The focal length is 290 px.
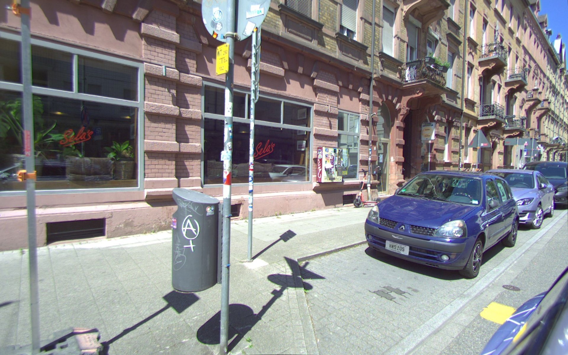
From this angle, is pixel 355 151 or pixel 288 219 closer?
pixel 288 219

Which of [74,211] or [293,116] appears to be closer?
[74,211]

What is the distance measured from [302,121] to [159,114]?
4.31 metres

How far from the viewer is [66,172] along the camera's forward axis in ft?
15.8

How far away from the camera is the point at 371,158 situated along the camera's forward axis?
10.5 metres

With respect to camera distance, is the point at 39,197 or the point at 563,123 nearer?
the point at 39,197

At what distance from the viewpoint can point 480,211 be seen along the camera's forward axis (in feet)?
13.7

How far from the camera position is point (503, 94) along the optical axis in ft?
72.6

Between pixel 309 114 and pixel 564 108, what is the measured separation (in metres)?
56.6

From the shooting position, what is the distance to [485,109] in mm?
19532

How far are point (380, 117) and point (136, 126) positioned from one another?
9.96 meters

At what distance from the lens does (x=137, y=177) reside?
5.48 metres

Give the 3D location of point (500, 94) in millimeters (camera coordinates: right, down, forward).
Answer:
(16636, -5762, 22152)

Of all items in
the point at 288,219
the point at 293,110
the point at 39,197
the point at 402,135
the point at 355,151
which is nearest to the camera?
the point at 39,197

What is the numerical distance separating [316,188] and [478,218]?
16.6ft

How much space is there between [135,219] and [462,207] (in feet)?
17.8

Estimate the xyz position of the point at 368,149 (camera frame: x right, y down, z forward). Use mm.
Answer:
(3120, -831, 10433)

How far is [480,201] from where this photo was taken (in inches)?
172

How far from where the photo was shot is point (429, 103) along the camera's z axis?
12.7 meters

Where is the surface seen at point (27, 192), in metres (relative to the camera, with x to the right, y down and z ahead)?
(-3.84, 0.27, 4.46)

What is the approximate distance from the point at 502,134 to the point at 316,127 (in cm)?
2059

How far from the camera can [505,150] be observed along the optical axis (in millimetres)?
22668

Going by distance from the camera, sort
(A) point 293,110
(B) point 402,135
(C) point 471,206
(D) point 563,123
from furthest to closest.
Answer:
1. (D) point 563,123
2. (B) point 402,135
3. (A) point 293,110
4. (C) point 471,206
